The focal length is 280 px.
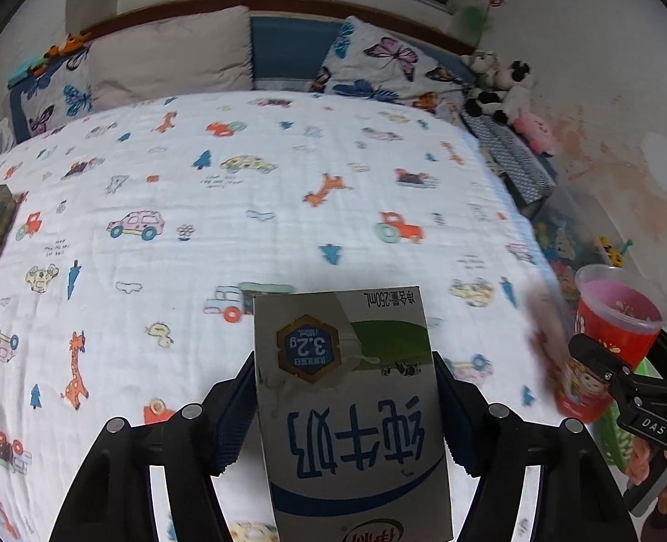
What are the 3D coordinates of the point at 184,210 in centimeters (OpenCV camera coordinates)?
(-11.9, -4.9, 19.9)

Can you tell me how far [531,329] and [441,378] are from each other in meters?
0.19

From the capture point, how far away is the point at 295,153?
26.4 cm

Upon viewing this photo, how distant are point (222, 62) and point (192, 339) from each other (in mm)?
942

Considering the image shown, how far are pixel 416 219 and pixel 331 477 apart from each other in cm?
22.2

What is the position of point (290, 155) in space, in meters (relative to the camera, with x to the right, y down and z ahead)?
(-0.043, -0.114, 0.260)

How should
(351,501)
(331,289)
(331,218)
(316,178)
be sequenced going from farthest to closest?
(316,178), (331,218), (331,289), (351,501)

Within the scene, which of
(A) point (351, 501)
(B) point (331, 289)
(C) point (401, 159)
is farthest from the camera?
(C) point (401, 159)

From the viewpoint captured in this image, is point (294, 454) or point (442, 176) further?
point (442, 176)

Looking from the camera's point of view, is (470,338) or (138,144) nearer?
(470,338)

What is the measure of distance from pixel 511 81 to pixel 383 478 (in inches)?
52.77

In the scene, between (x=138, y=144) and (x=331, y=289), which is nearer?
(x=331, y=289)

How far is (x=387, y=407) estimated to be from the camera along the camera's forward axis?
83mm

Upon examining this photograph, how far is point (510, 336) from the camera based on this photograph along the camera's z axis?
0.656ft

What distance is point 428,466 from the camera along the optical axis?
73mm

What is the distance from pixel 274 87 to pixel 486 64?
0.92 m

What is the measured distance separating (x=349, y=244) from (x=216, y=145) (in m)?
0.17

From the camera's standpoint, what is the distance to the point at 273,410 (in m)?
0.08

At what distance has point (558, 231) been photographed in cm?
64.2

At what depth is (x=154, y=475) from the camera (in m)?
0.10

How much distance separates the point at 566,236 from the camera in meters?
0.61

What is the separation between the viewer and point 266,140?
0.27m

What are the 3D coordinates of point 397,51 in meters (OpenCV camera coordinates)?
(0.223, -0.805, 0.783)
